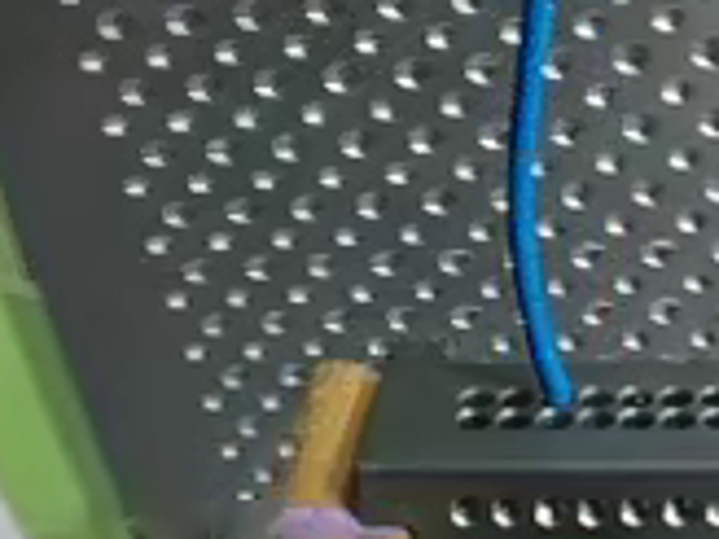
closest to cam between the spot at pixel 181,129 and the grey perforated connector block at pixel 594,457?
The grey perforated connector block at pixel 594,457 sits closer.
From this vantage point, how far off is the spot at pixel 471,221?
375 mm from the camera.
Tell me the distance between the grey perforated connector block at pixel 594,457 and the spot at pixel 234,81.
About 278 mm apart.
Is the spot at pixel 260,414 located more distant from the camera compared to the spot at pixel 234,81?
Yes.
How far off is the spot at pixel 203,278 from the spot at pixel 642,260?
Around 136 mm.
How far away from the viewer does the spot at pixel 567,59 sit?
Roughly 342 mm from the viewpoint.
